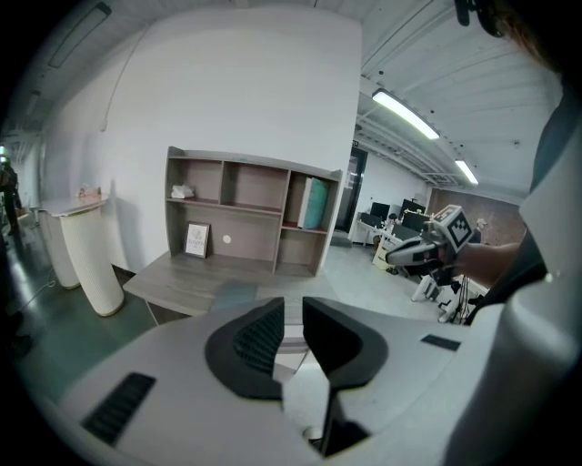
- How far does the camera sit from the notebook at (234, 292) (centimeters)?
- 54.0 centimeters
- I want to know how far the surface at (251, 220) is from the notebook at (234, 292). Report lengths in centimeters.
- 40.5 centimeters
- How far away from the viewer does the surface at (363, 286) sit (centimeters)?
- 196.2 centimeters
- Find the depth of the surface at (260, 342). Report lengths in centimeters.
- 7.3 centimeters
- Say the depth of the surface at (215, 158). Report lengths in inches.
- 21.3 inches
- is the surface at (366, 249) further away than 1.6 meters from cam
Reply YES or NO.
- YES
